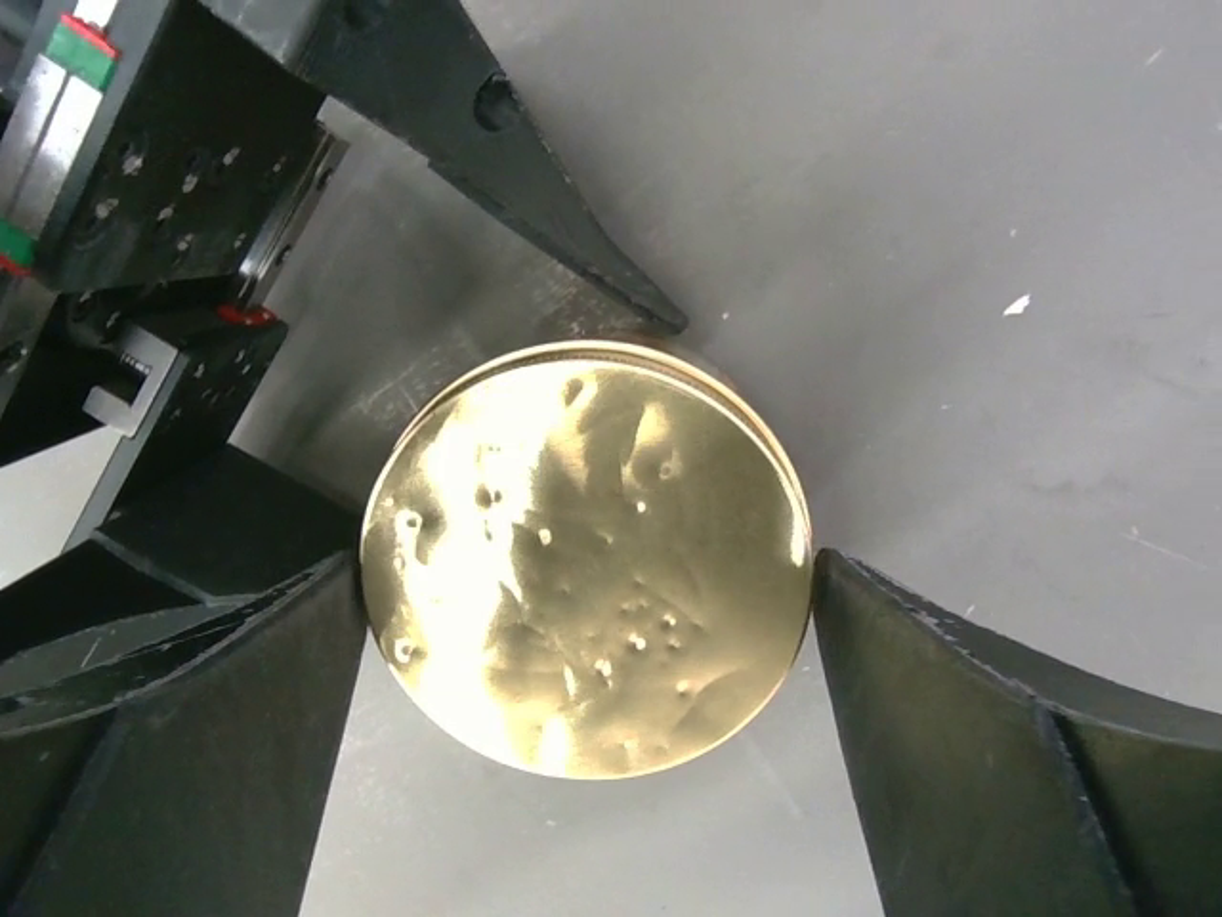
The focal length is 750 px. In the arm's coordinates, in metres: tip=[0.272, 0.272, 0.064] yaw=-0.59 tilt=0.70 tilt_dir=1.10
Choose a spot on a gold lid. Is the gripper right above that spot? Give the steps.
Gold lid: pixel (587, 554)
Going straight down, the gripper lands at: (592, 566)
Gap right in the image ~ 0.001 m
Gap up in the image ~ 0.007 m
Image right, in the arm's axes = (cos(yaw), sin(yaw)) = (cos(-0.59), sin(-0.59)) = (0.831, -0.556)
Image up, in the arm's axes = (-sin(yaw), cos(yaw)) = (0.556, 0.831)
Move = gap right * image right + gap up * image up = 0.001 * (0.831, -0.556) + 0.007 * (0.556, 0.831) = (0.005, 0.005) m
New position = tip + move = (0.272, 0.272) + (0.005, 0.005) = (0.277, 0.277) m
Distance to move = sqrt(0.005**2 + 0.005**2) = 0.007 m
Lined up (within 0.02 m)? 0.007 < 0.02, so yes
